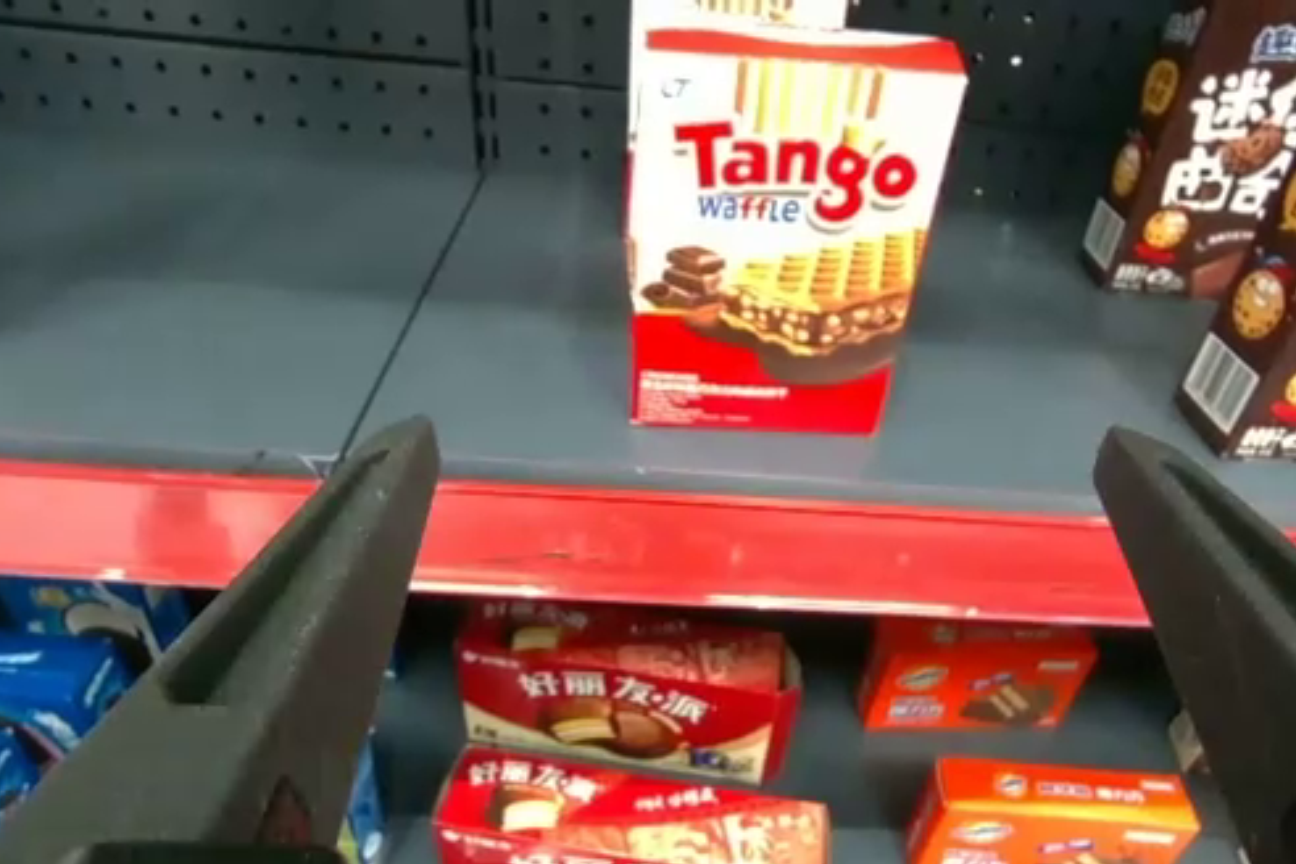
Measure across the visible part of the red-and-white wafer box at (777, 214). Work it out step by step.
Real size ≈ 9.8 cm
Edge pixels: (628, 211), (934, 219)
Apparent size = sqrt((934 - 628)^2 + (219 - 211)^2) = 306 px
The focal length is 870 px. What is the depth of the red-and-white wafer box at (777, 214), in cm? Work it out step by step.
Distance = focal length * real size / apparent size = 870 * 9.8 / 306 = 27.9 cm
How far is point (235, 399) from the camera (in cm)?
32.0
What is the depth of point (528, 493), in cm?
29.7
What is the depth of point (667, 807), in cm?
51.1
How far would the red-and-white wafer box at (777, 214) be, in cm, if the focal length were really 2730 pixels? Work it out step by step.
Distance = focal length * real size / apparent size = 2730 * 9.8 / 306 = 87.4 cm
